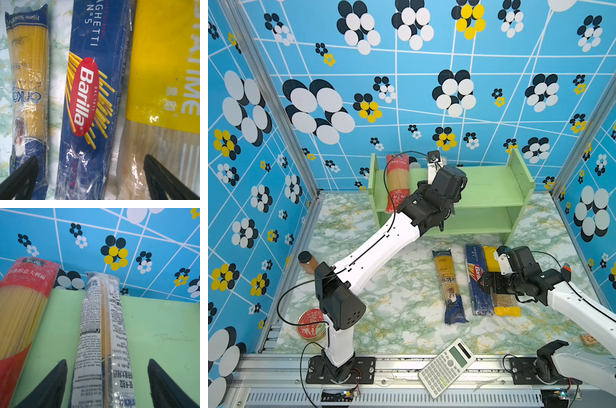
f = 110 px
1. What side-to-side motion aligns the claw with the dark blue Barilla box at pixel [82, 96] in cm? Reply in plain English.
For the dark blue Barilla box at pixel [82, 96]: 0.7 centimeters left.
2. What side-to-side motion aligns the claw with the yellow bag at pixel [172, 69] in cm? Reply in plain English.
For the yellow bag at pixel [172, 69]: 8.0 centimeters right.
3. Would a 10 centimeters advance of the TCP along its approach vector fall short of the dark blue Barilla box at pixel [82, 96]? Yes or no?
no
4. What's the forward offset of the yellow bag at pixel [172, 69] from the fingertips along the tool axis in cm? Reply in plain English.
The yellow bag at pixel [172, 69]: 4.5 centimeters.
